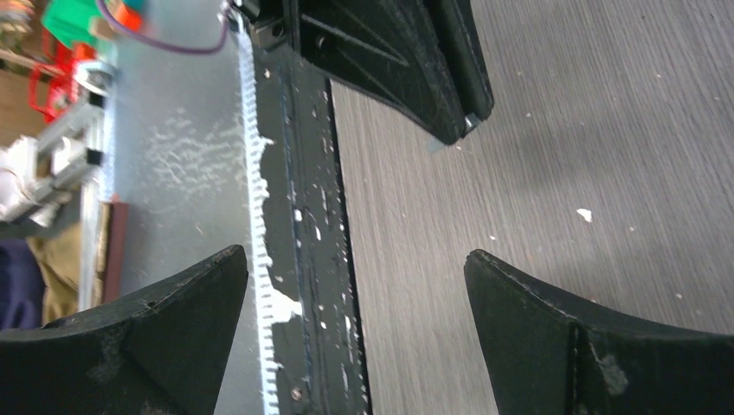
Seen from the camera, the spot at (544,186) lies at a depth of 0.265 m.
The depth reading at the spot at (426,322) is 0.302 m.
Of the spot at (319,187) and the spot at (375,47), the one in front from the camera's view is the spot at (375,47).
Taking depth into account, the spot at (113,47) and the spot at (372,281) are 0.705 m apart.
